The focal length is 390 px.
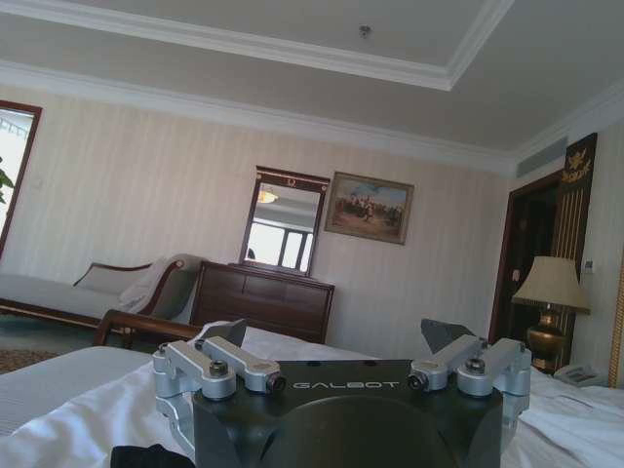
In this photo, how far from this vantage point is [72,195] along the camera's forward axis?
12.448ft

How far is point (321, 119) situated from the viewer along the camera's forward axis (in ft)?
12.498

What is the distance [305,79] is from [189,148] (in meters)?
1.438

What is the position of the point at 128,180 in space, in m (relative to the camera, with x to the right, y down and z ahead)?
(-1.843, -0.575, 3.810)

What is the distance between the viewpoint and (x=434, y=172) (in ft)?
12.484

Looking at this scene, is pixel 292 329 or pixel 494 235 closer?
pixel 292 329

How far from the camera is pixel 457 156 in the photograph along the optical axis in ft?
12.517

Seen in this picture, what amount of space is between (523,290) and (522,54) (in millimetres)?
1477

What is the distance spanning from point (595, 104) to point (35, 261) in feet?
16.208

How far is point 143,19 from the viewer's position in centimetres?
289.8

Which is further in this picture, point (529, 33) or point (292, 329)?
point (292, 329)

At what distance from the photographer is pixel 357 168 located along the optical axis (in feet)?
12.517

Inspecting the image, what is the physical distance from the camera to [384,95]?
313.6 cm

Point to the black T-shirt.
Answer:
[146,456]

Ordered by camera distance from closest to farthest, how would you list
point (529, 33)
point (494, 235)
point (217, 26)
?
point (529, 33)
point (217, 26)
point (494, 235)

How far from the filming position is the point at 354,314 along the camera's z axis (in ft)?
12.010

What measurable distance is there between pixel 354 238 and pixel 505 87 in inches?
69.84

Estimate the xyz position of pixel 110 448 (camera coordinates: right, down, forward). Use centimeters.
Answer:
(-29.1, 30.1, 54.7)
